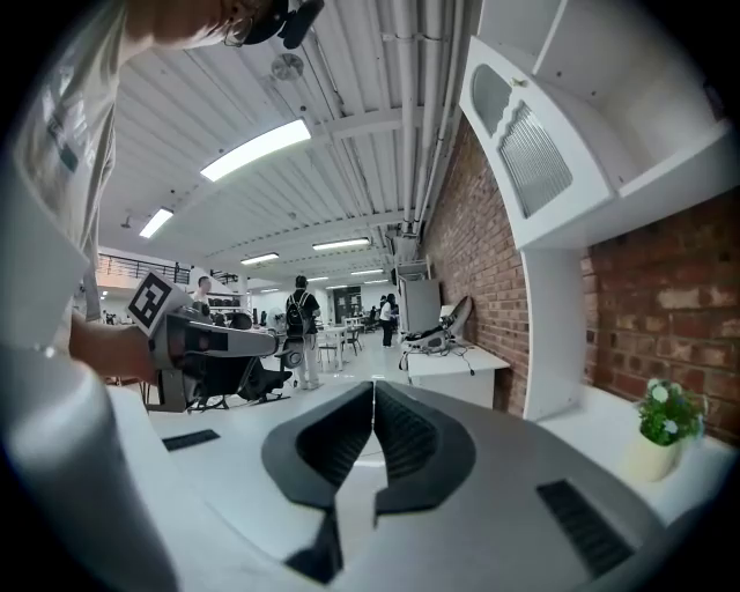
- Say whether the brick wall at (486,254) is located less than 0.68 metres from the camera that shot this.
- no
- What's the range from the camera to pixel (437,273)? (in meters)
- ~2.7 metres
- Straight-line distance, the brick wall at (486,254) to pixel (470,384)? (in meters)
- ~0.9 metres
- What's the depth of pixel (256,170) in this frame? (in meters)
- ~1.6 metres
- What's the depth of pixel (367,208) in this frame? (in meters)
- ~2.9 metres
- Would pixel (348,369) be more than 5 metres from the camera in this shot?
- no
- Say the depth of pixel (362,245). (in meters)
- ~3.9 metres
